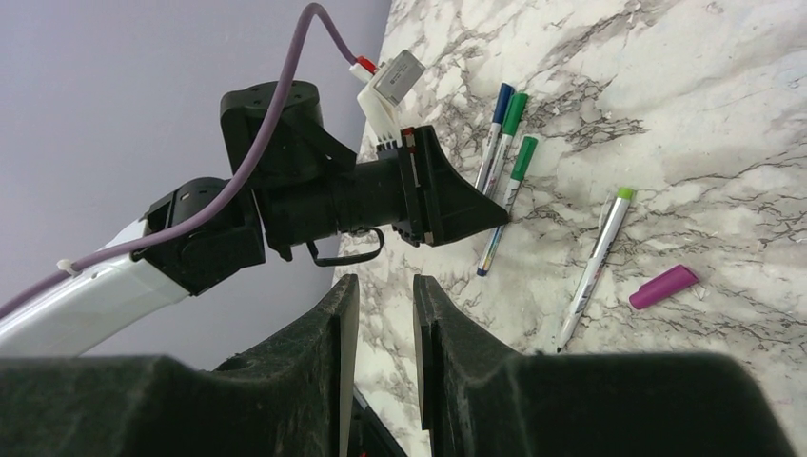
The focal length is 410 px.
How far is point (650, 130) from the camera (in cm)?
28.8
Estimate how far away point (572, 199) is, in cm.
33.7
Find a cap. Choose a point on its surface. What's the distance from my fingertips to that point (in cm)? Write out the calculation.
Where the fingertips would meet: at (387, 282), depth ≈ 14.9 cm
Cap: at (663, 287), depth ≈ 25.5 cm
Forward = object depth - fingertip depth = 25.5 - 14.9 = 10.6 cm
Right of the fingertips ≈ 16.7 cm
Down from the fingertips ≈ 1.6 cm
Straight-line distance = √(forward² + right² + down²) = √(10.6² + 16.7² + 1.6²) = 19.8 cm
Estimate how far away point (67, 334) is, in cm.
31.1
